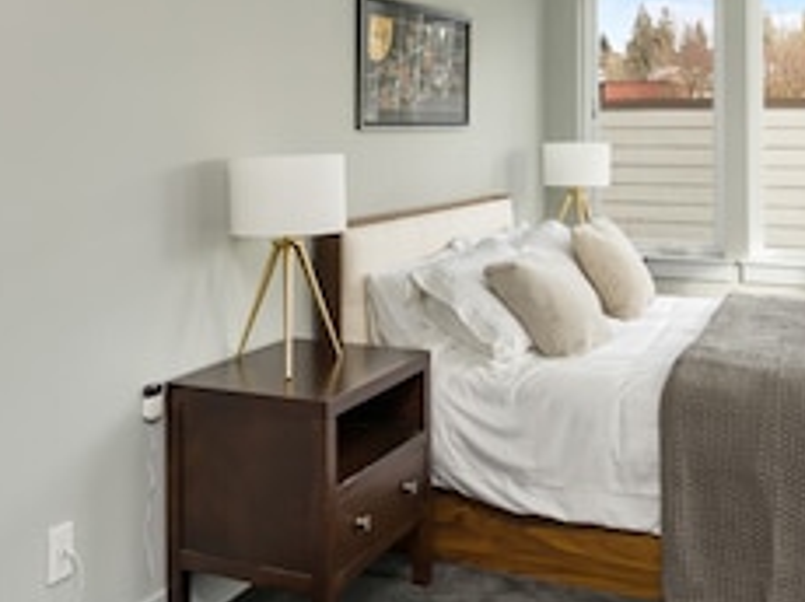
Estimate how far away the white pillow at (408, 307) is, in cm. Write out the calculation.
Edge pixels: (367, 339), (447, 339)
Actual span ≈ 25.4 cm
Apparent span = 447 - 367 = 80 px
Focal length ≈ 1090 px
Distance = focal length * actual span / apparent span = 1090 * 25.4 / 80 = 346.1 cm
